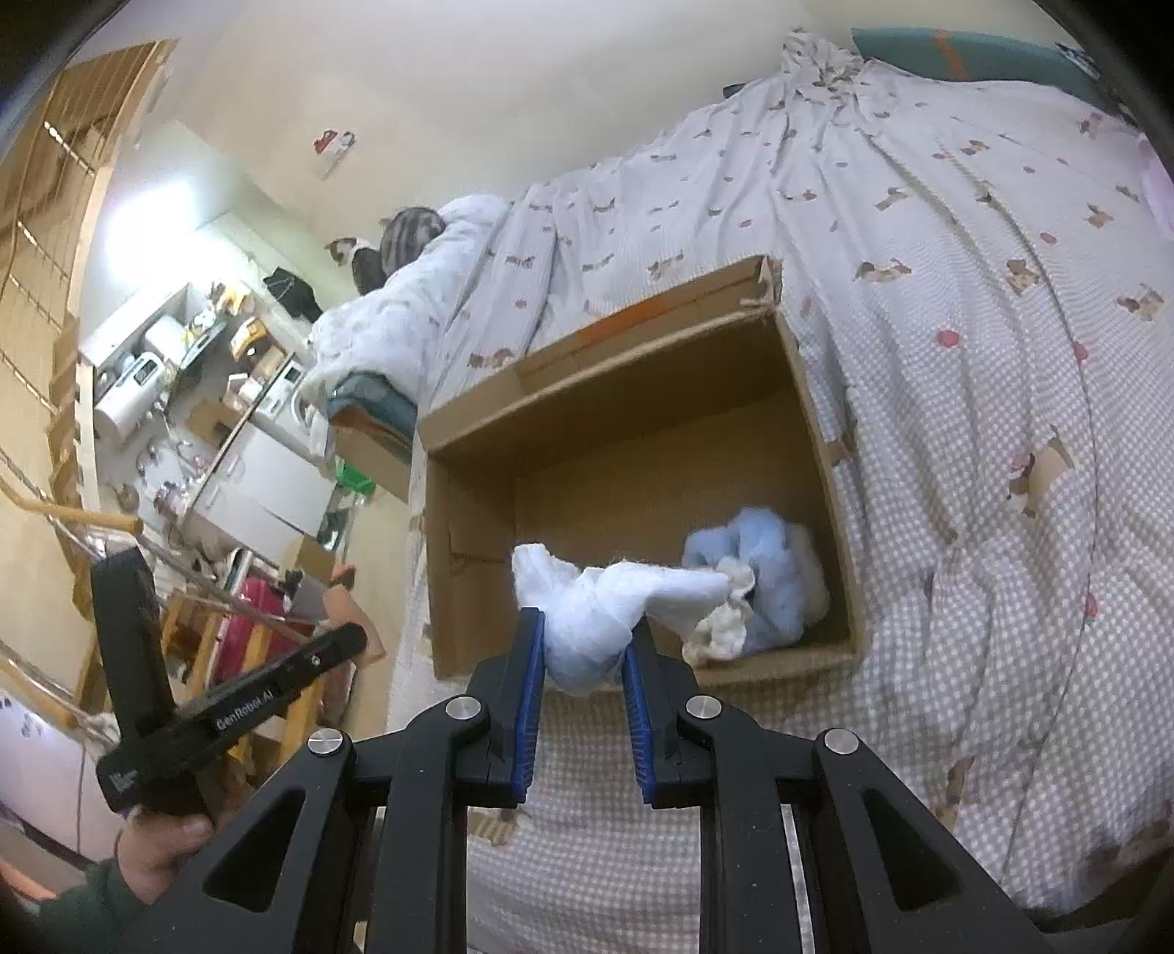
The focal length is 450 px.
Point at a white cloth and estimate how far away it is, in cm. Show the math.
Pixel: (593, 607)
Edge pixels: (604, 681), (622, 561)
Span in pixels = √((622 - 604)² + (681 - 561)²) = 121 px
Real span ≈ 3.3 cm
Depth = focal length · real span / span in pixels = 450 · 3.3 / 121 = 12.3 cm
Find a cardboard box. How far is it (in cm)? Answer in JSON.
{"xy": [637, 432], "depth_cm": 35.6}
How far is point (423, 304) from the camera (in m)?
0.795
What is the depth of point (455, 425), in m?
0.398
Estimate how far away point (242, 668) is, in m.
1.376
